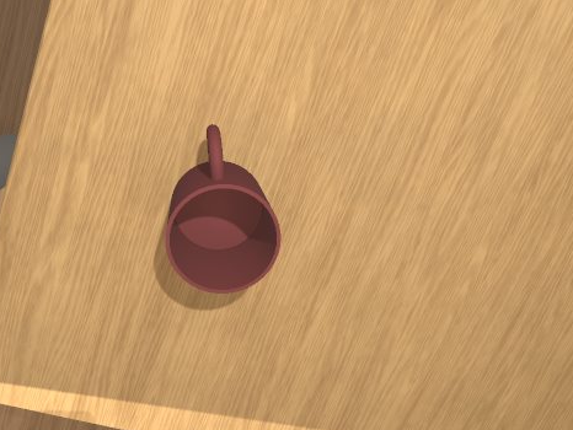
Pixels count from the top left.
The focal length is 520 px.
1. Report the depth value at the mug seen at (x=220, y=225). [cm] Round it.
47
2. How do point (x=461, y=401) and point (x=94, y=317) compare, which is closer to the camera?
point (x=94, y=317)
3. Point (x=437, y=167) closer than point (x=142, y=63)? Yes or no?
No.
